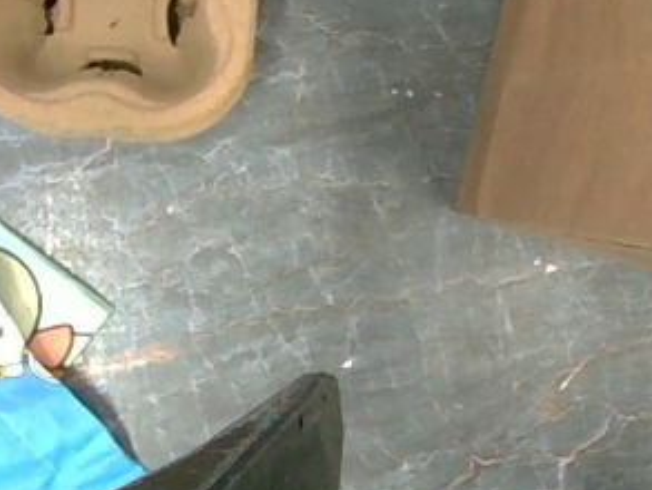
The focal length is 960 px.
Input: Is the point at column 561, row 112 more remote from the camera than the point at column 303, row 76?
Output: No.
Input: Is the point at column 532, row 330 nearer the camera than the point at column 630, row 174, or is it the reverse?
Output: The point at column 630, row 174.
Input: The point at column 412, row 221 or the point at column 121, row 72, which one's closer?
Output: The point at column 121, row 72.
Input: What is the depth value of the point at column 285, row 141, in mm?
Output: Approximately 464 millimeters.
